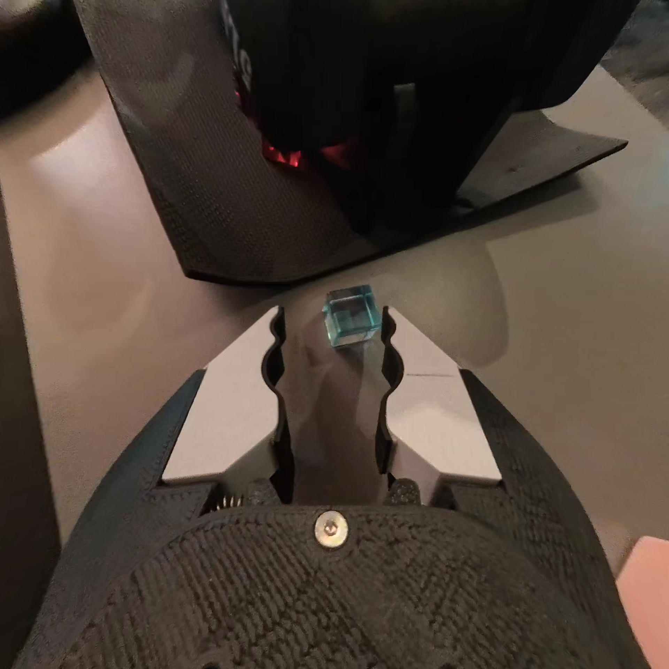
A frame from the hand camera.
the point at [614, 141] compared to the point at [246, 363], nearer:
The point at [246, 363]
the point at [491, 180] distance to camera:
21.1 centimetres
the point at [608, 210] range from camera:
23.6 centimetres
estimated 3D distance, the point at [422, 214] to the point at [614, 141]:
17.7 centimetres
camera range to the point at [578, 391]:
17.6 centimetres
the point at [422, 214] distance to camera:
19.6 centimetres
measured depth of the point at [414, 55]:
11.0 centimetres
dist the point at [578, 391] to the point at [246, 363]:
20.1 centimetres
